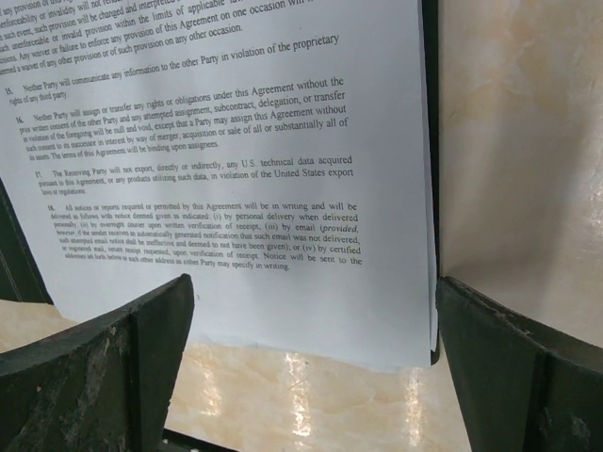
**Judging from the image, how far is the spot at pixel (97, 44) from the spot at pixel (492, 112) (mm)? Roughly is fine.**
Around 151 mm, point to point.

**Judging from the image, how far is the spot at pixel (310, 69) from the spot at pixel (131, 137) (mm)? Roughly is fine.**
Around 88 mm, point to point.

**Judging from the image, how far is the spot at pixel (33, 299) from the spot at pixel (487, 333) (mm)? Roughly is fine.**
Around 270 mm, point to point.

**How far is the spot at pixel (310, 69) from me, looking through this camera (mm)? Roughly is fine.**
136 mm.

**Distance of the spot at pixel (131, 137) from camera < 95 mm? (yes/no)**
No.

